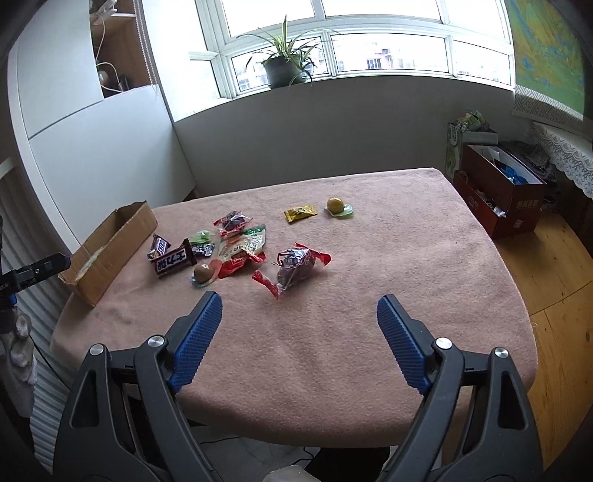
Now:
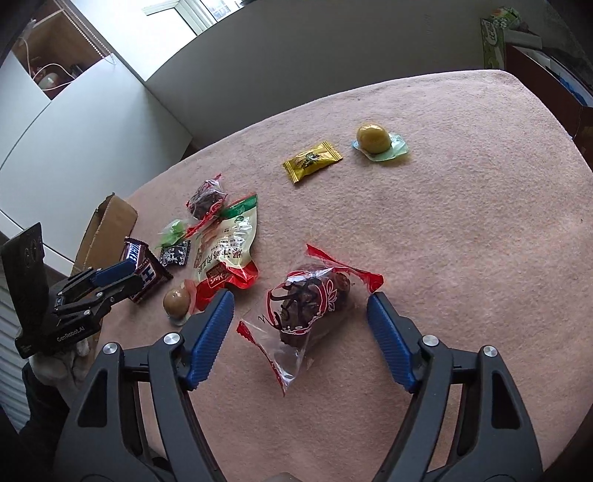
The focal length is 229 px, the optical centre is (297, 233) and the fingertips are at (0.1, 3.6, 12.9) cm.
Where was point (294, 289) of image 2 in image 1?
[291, 252]
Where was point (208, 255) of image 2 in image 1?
[234, 248]
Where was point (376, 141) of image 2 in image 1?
[336, 206]
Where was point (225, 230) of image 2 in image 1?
[245, 238]
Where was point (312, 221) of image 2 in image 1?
[297, 239]
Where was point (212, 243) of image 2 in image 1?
[237, 243]
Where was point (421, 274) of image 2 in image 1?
[349, 260]
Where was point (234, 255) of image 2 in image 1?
[251, 249]
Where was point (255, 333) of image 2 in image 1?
[263, 276]
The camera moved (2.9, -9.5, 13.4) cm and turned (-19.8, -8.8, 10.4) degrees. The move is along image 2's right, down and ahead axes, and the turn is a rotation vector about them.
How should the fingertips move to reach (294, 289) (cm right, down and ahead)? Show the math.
Same point in image 1: (291, 252)
Lens distortion: small
With the camera's turn undone = (291, 252) rotated by (19.8, 8.8, -10.4) degrees = (323, 169)
Parallax in y = 169 - 289 = -120 px
Pixels from centre = 169 - 233 = -64 px
Depth = (focal length · move down - pixels from centre · move ahead) / parallax = (229 · (-9.5) - (-64) · 13.4) / (-120) = (-2175.5 - (-857.6)) / (-120) = -1317.9 / (-120) = 11.0 cm
Right of the camera = (x - centre x) · depth / focal length = (294 - 297) · 11.0 / 229 = -0.1 cm
Down from the camera = (y - centre y) · depth / focal length = (289 - 233) · 11.0 / 229 = 2.7 cm
From the fingertips = (right, down, depth) - fingertips = (-0.1, 2.7, 11.0) - (0.1, 3.6, 12.9) = (-0.2, -0.9, -1.9) cm
If I closed now, would that point be between the fingertips? maybe
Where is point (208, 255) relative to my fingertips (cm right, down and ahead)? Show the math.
Same point in image 1: (234, 248)
Lens distortion: small
With the camera's turn undone = (234, 248) rotated by (19.8, 8.8, -10.4) degrees = (266, 176)
Parallax in y = 176 - 255 = -79 px
Pixels from centre = 176 - 233 = -57 px
Depth = (focal length · move down - pixels from centre · move ahead) / parallax = (229 · (-9.5) - (-57) · 13.4) / (-79) = (-2175.5 - (-763.8)) / (-79) = -1411.7 / (-79) = 17.9 cm
Right of the camera ≈ -7.4 cm
Down from the camera ≈ 1.8 cm
From the fingertips = (right, down, depth) - fingertips = (-7.4, 1.8, 17.9) - (0.1, 3.6, 12.9) = (-7.5, -1.8, 5.0) cm
If I closed now, would that point be between the fingertips? no
